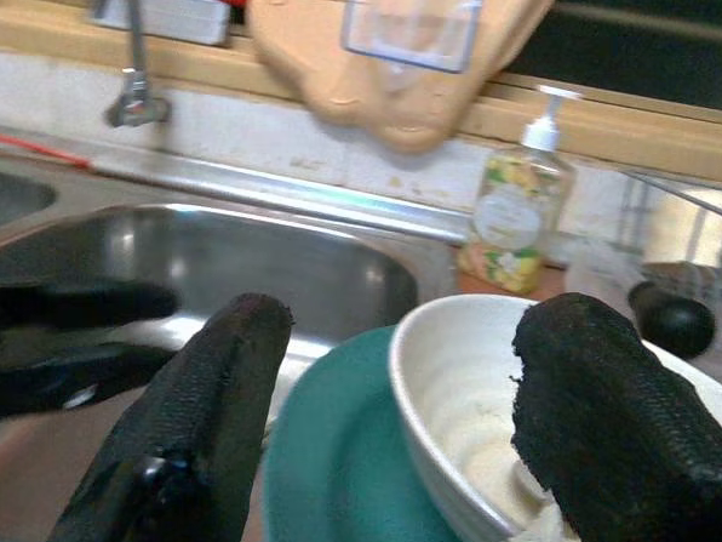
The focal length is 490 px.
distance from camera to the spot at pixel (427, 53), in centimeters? Around 47.8 cm
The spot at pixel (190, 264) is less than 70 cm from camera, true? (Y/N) Y
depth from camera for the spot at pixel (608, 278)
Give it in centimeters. Around 47.1 cm
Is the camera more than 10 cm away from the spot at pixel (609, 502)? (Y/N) N
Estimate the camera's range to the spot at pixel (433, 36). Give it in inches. Around 18.9 in
